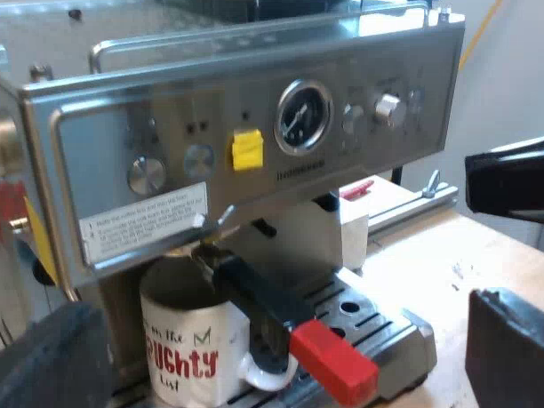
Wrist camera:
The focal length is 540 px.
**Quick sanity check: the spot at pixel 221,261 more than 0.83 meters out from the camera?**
No.

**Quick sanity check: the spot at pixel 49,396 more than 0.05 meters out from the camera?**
Yes.

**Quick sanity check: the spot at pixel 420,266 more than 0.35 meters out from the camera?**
Yes.

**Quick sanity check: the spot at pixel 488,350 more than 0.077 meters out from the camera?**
Yes.

